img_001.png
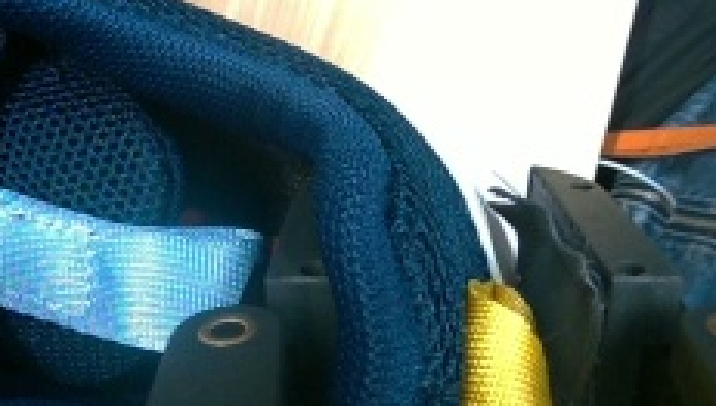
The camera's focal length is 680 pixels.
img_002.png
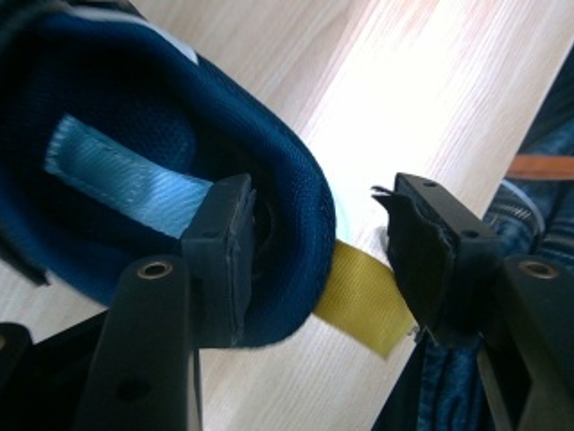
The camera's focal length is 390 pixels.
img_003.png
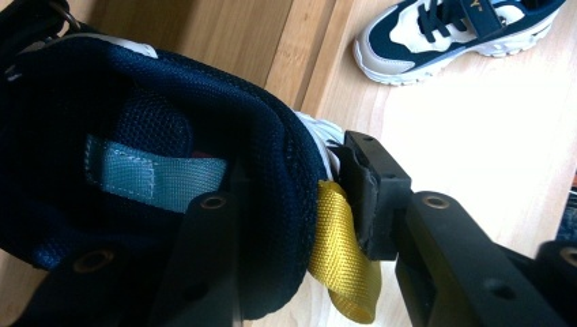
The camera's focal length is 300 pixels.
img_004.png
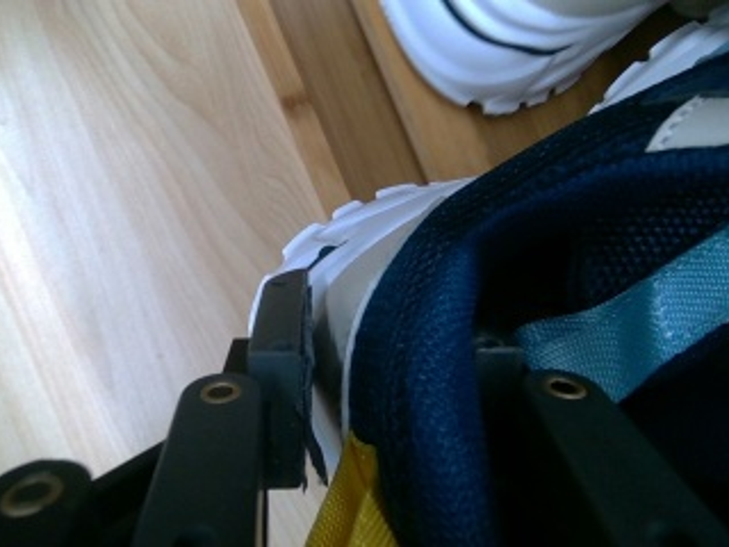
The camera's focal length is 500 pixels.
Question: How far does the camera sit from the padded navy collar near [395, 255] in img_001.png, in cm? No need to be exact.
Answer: Around 9 centimeters

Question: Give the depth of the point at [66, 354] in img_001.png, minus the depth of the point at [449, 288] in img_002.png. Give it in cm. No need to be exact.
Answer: 4 centimeters

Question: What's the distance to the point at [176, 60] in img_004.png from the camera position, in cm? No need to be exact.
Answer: Around 34 centimeters

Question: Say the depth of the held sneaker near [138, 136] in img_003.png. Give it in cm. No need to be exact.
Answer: Around 11 centimeters

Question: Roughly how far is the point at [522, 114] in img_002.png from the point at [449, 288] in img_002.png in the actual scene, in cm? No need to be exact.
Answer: Around 19 centimeters

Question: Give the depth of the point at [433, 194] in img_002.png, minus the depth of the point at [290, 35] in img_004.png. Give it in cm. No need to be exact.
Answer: -26 centimeters

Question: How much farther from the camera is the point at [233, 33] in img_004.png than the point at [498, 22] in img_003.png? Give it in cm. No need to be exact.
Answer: 8 centimeters

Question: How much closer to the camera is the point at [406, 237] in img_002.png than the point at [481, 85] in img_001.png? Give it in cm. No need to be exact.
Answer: 26 centimeters

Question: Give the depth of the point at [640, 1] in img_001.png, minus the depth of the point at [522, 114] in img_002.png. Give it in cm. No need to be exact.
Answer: 23 centimeters

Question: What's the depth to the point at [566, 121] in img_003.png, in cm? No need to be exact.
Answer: Around 34 centimeters

